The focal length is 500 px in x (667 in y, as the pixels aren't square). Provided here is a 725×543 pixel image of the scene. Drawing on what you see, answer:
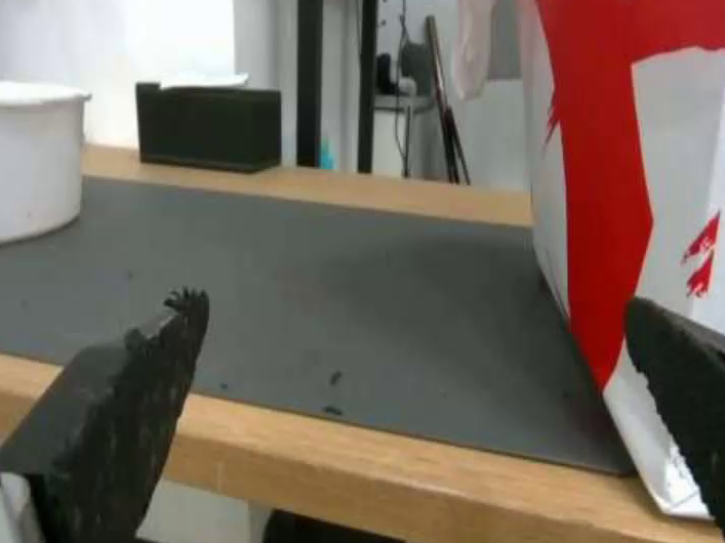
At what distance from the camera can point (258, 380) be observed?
0.285 m

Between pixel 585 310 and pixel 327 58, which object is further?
pixel 327 58

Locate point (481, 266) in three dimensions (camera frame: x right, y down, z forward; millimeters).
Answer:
(112, -3, 464)

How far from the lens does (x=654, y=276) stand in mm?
197

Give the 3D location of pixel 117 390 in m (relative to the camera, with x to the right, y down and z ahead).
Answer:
(-0.043, 0.016, 0.088)

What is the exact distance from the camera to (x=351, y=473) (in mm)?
232

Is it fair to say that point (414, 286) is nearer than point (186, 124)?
Yes

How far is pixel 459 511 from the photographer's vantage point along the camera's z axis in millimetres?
222

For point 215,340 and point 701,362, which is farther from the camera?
point 215,340

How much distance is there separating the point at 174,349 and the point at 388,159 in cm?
190.7

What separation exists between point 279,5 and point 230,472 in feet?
3.100

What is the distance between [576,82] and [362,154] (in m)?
1.383

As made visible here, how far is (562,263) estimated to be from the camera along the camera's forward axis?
0.276 meters

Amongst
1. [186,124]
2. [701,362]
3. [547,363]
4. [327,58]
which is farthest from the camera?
[327,58]

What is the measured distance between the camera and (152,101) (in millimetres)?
811

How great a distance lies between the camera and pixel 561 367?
309 mm

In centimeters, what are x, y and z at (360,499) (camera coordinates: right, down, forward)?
(-0.1, 8.2, 23.4)

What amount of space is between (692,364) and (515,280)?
0.346 meters

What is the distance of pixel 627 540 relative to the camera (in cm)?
20.5

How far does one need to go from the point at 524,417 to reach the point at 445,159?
2722mm

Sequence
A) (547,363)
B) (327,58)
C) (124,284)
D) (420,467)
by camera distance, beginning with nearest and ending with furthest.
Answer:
1. (420,467)
2. (547,363)
3. (124,284)
4. (327,58)

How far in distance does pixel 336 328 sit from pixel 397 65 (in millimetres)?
2200

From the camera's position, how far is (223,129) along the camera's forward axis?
0.798 m
